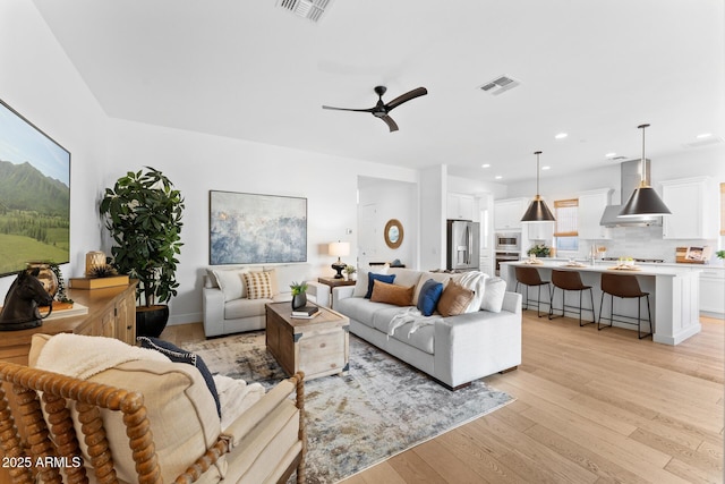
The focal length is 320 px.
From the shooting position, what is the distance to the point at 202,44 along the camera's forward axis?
2.53m

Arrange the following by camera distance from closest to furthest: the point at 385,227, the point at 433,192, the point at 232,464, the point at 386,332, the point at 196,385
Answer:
the point at 196,385 < the point at 232,464 < the point at 386,332 < the point at 433,192 < the point at 385,227

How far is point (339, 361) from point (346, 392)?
1.15ft

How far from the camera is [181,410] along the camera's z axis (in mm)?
828

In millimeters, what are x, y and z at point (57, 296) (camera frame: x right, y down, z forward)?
(-1703, 303, 1771)

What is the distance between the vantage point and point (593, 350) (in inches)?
142

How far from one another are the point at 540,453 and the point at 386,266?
2.91 meters

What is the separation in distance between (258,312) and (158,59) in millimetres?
2906

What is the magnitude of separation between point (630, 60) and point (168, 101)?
455 centimetres

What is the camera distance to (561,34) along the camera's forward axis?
2.38 meters

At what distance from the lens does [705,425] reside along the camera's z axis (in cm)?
217

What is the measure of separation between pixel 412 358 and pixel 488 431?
3.16ft

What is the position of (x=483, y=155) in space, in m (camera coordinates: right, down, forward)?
(2.21, -1.58, 5.82)

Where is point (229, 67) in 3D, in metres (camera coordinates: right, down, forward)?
(-1.20, -1.58, 2.87)

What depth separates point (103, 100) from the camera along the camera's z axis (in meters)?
3.53

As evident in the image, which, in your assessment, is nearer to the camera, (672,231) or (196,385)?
(196,385)

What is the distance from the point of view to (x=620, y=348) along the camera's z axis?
369cm

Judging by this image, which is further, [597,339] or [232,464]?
[597,339]

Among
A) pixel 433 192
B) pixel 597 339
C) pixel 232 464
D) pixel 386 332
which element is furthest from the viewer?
pixel 433 192

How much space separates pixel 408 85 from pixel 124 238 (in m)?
3.54

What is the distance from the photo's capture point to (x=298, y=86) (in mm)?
3223

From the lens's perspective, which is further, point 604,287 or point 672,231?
point 672,231

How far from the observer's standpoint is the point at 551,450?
75.8 inches
